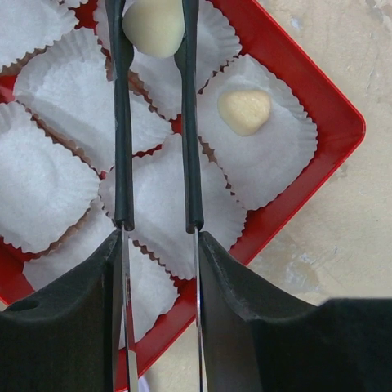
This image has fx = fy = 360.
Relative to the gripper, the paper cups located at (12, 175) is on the left.
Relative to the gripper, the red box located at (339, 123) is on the right.
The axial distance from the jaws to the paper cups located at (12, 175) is 7.1 cm.
